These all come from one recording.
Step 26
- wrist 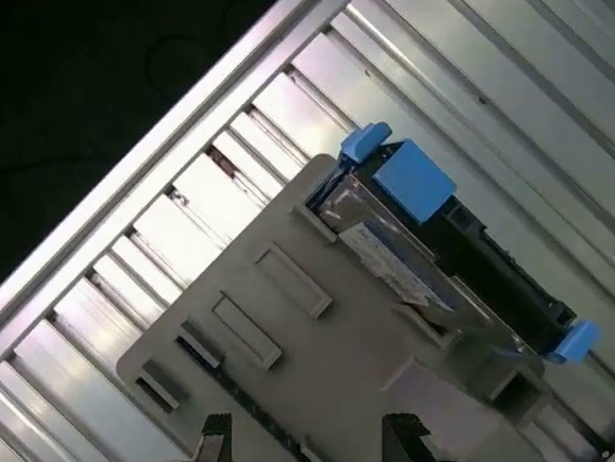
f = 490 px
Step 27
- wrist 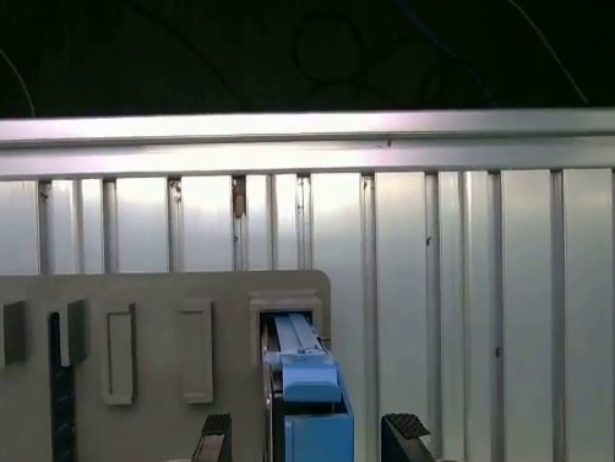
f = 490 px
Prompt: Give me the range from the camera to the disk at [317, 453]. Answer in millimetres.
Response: 141

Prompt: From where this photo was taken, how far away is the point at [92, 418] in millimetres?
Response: 282

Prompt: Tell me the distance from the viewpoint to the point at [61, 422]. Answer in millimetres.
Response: 265

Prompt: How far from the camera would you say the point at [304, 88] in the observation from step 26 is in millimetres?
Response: 350

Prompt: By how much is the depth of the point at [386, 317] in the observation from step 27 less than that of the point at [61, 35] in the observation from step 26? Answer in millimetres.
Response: 853

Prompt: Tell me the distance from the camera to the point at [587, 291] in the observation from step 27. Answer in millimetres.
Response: 315

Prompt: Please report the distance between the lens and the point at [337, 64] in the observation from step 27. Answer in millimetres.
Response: 1158

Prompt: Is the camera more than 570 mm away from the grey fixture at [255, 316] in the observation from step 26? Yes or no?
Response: no

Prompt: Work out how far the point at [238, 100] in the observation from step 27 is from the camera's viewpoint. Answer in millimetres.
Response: 1145

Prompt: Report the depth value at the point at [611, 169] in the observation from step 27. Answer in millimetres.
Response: 319

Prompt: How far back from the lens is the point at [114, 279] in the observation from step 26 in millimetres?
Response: 329

